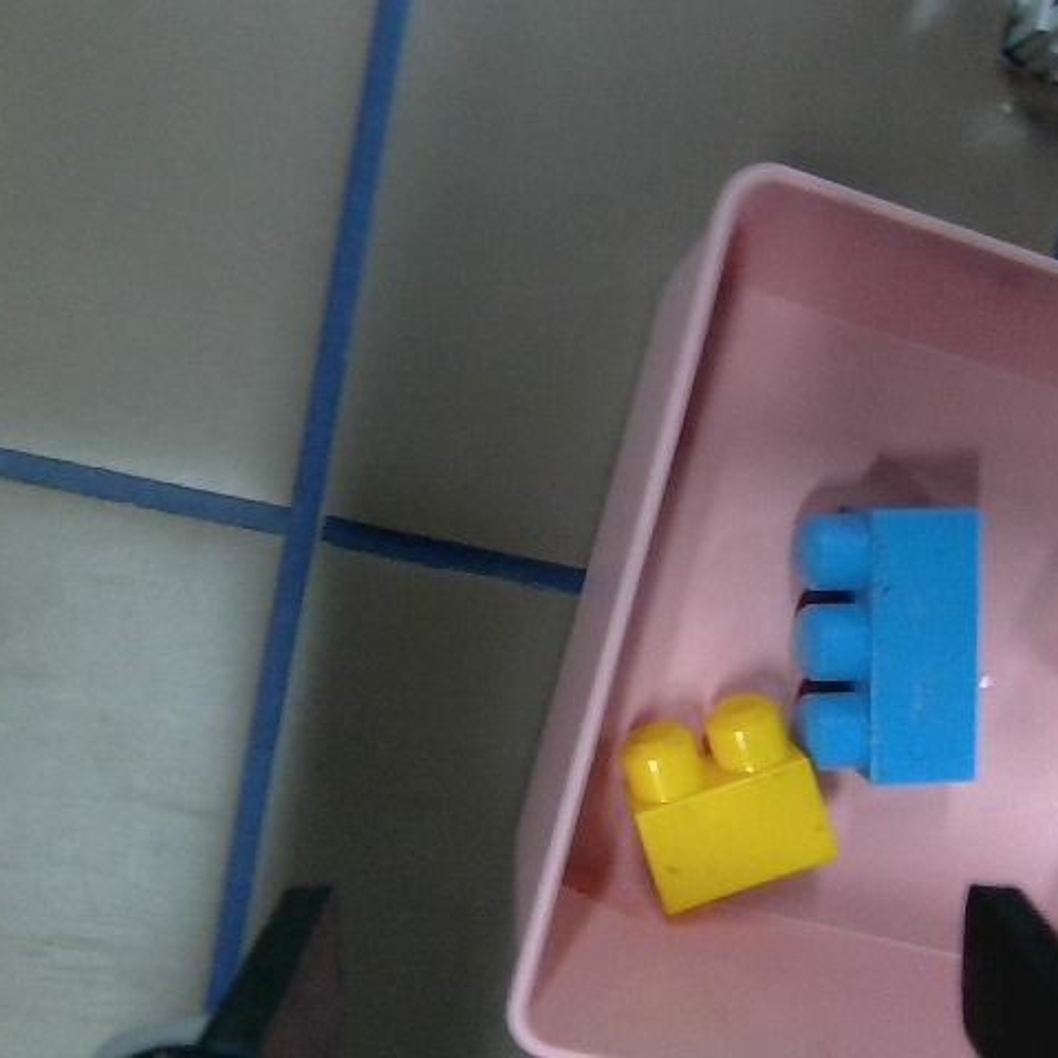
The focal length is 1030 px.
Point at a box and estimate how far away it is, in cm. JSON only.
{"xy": [860, 351], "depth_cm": 36.0}
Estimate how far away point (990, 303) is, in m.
0.311
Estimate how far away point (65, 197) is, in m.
0.321
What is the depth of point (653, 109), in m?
0.339
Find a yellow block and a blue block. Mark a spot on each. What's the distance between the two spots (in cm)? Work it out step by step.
Yellow block: pixel (732, 821), depth: about 36.0 cm
Blue block: pixel (898, 640), depth: about 34.4 cm
Offset across the image: about 8.4 cm
Depth offset = 36.0 - 34.4 = 1.6 cm
Total distance = sqrt(offset across the image^2 + depth offset^2) = sqrt(8.4^2 + 1.6^2) = 8.6 cm
